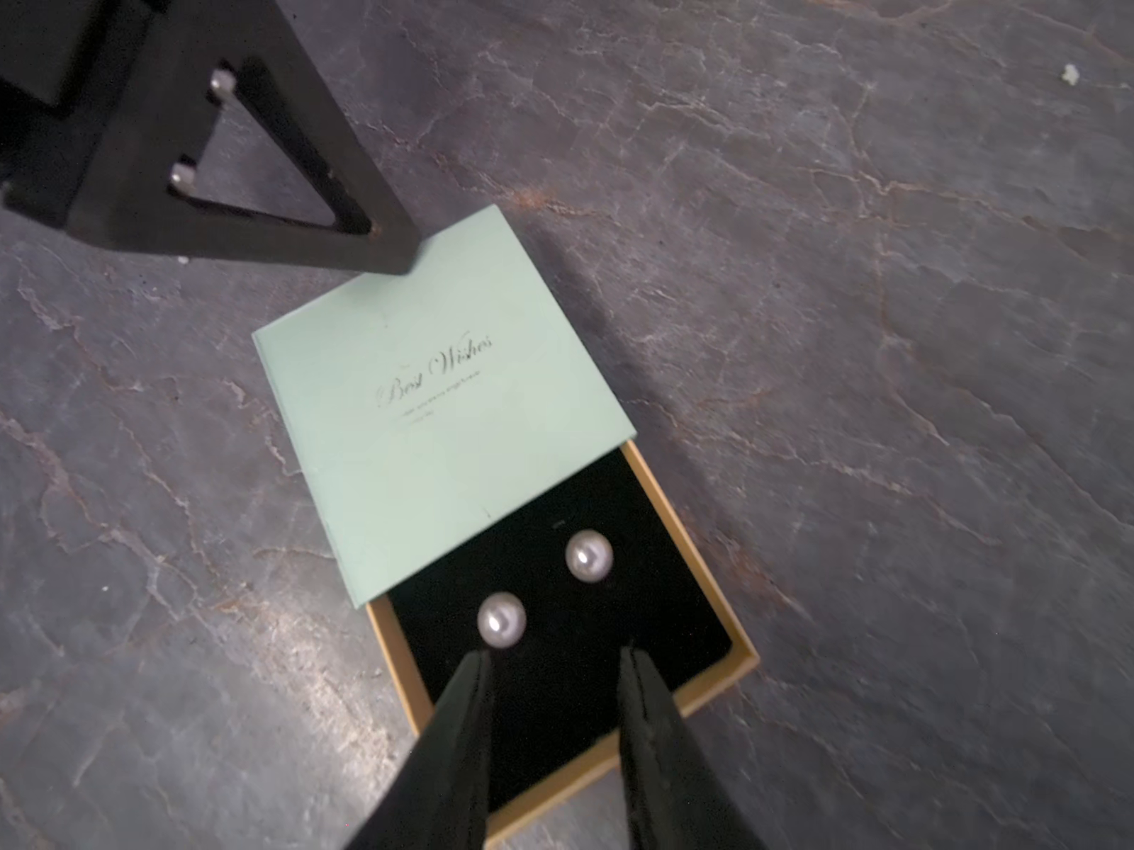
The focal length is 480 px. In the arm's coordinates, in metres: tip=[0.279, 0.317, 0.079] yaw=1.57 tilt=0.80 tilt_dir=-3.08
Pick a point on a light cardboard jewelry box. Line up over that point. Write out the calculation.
Light cardboard jewelry box: at (459, 429)
Where the gripper would land: (561, 661)
Gap right in the picture ≈ -0.030 m
Gap up in the picture ≈ 0.058 m
Picture right, in the arm's axes = (cos(yaw), sin(yaw)) = (cos(1.57), sin(1.57)) = (0.001, 1.000)
Picture up, in the arm's axes = (-sin(yaw), cos(yaw)) = (-1.000, 0.001)
Move = gap right × picture right + gap up × picture up = -0.030 × (0.001, 1.000) + 0.058 × (-1.000, 0.001) = (-0.058, -0.030) m
Goal = tip + move = (0.279, 0.317) + (-0.058, -0.030) = (0.221, 0.287) m
Length of the move = √((-0.058)² + (-0.030)²) = 0.065 m
Lined up before the move (within 0.02 m)? 0.065 ≥ 0.02, so no
